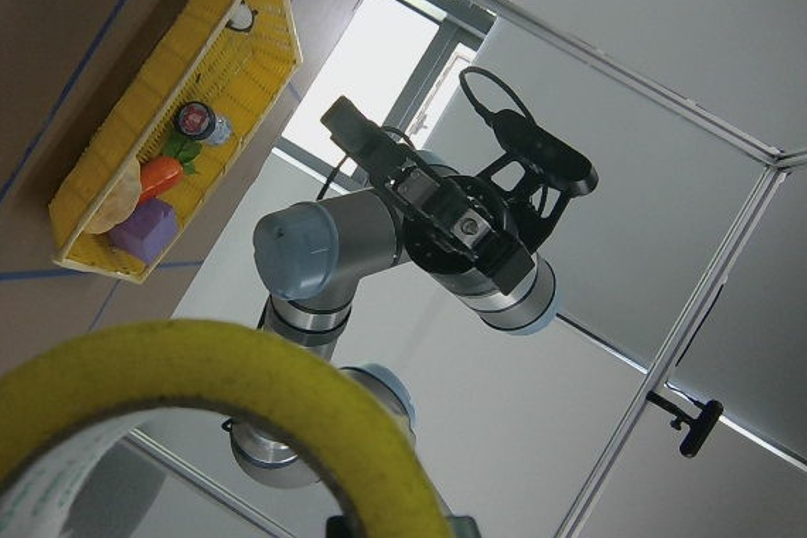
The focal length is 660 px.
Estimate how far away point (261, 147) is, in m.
1.30
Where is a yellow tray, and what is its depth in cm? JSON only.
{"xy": [235, 71], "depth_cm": 93.4}
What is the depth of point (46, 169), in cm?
65.8
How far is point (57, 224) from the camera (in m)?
0.68
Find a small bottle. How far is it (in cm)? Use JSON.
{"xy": [198, 121], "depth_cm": 85.2}
